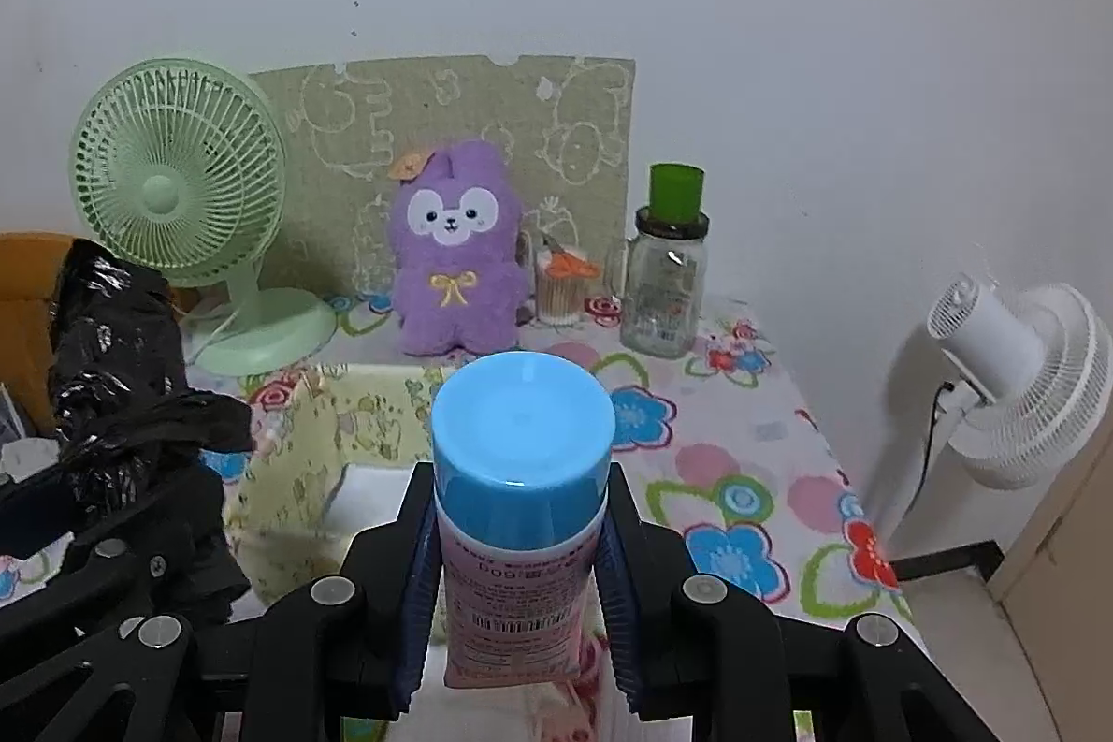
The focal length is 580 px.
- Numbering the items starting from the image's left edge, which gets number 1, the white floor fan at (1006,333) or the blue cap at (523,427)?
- The blue cap.
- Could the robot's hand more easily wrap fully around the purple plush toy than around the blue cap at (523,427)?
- No.
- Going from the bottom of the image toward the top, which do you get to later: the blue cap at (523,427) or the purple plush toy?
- The purple plush toy.
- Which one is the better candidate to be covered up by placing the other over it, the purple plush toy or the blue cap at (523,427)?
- The blue cap.
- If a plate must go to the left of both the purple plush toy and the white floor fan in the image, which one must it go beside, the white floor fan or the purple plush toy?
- The purple plush toy.
